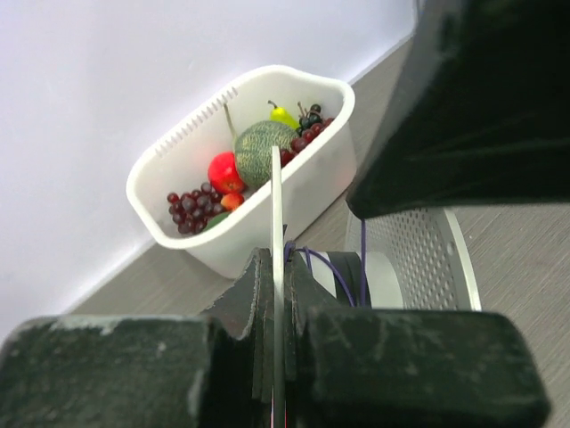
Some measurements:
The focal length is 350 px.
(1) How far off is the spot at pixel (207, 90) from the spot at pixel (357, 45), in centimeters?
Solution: 35.1 cm.
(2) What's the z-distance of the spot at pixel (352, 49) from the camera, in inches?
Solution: 29.5 in.
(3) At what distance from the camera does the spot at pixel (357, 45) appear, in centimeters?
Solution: 75.2 cm.
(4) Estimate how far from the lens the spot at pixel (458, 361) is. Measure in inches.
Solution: 1.2 in.
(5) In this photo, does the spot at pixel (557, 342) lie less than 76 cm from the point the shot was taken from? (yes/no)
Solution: Yes.
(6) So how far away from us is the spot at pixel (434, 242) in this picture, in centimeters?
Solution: 14.4 cm.
